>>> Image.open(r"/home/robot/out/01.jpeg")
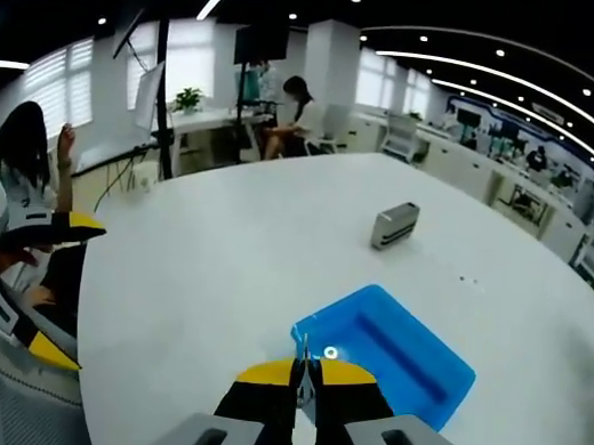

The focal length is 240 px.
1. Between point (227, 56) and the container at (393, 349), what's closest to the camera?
container at (393, 349)
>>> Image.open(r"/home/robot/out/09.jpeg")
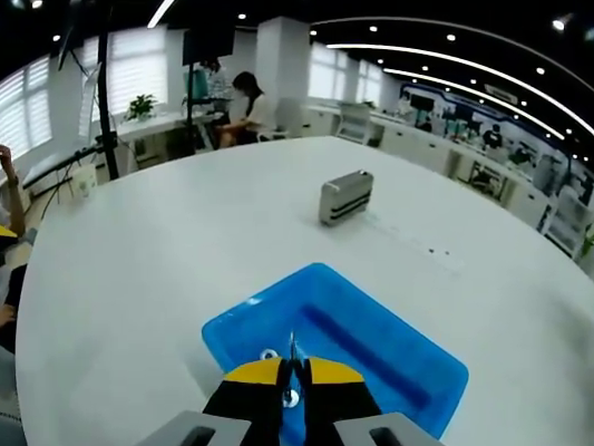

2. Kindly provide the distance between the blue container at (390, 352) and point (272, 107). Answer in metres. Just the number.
2.32
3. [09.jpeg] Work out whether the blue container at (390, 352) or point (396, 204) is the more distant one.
point (396, 204)
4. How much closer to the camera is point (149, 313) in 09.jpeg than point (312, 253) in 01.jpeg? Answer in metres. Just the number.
0.20
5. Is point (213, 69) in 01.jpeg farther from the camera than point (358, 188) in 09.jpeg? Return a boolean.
True
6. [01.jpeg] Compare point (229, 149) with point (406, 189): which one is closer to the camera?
point (406, 189)
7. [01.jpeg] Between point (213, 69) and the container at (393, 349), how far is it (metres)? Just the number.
4.54
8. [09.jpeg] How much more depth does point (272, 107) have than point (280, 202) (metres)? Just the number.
1.68
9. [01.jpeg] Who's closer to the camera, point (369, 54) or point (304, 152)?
point (304, 152)
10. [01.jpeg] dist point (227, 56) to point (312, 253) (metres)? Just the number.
4.44
